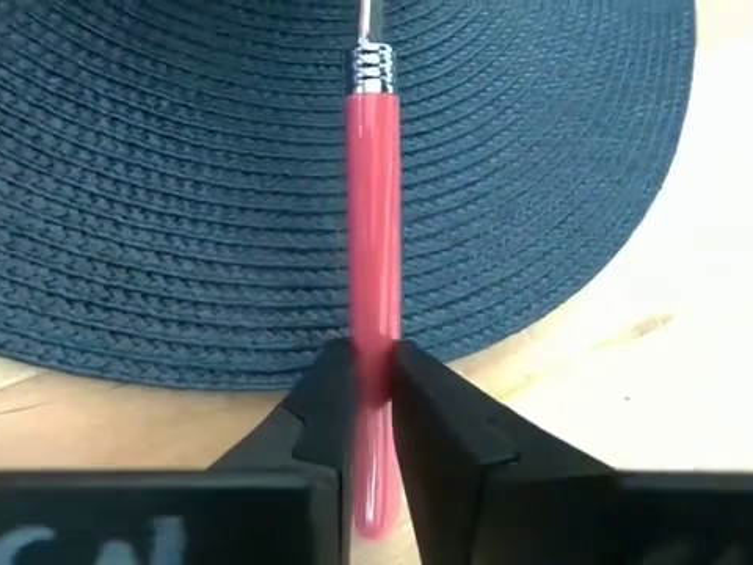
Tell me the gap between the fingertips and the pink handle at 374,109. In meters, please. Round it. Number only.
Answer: 0.05
